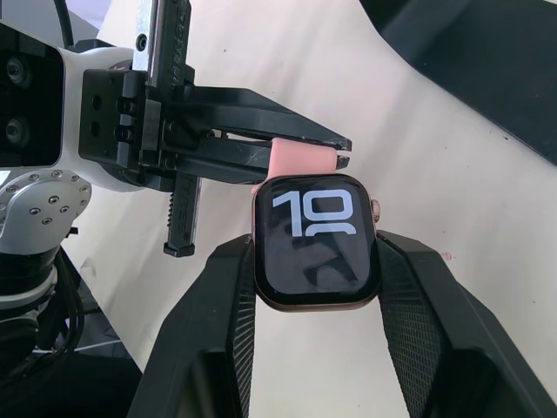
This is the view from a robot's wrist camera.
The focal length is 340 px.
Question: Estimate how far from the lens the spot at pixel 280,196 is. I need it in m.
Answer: 0.101 meters.

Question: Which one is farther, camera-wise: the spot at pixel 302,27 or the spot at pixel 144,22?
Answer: The spot at pixel 302,27.

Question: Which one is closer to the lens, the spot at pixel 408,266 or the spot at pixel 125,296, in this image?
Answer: The spot at pixel 408,266.

